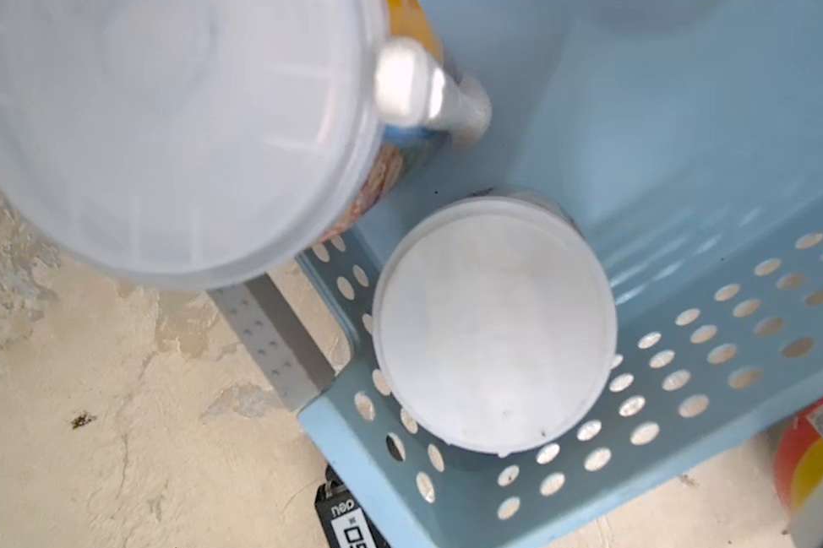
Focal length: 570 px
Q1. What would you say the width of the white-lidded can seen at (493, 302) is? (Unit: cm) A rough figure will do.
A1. 6 centimeters

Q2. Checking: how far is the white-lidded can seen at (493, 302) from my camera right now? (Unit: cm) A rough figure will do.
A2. 15 centimeters

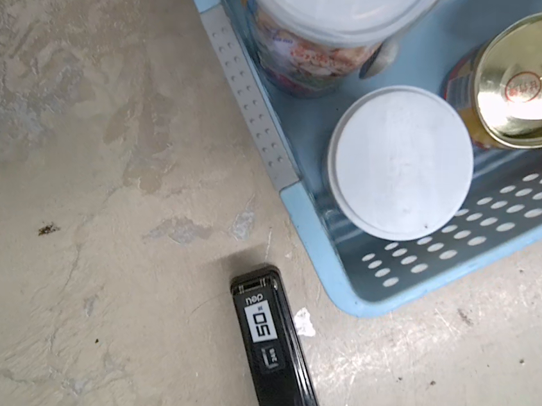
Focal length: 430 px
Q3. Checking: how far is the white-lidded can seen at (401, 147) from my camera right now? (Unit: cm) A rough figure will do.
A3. 19 centimeters

